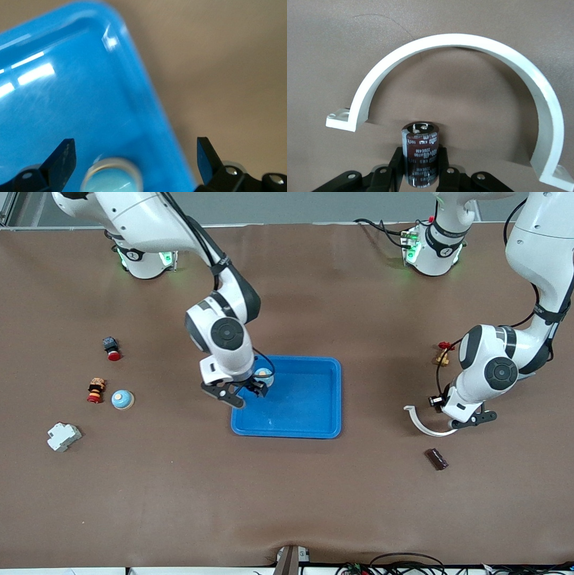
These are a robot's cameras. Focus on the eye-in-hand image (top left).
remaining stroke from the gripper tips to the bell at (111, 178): 4 cm
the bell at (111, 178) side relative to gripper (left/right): Left
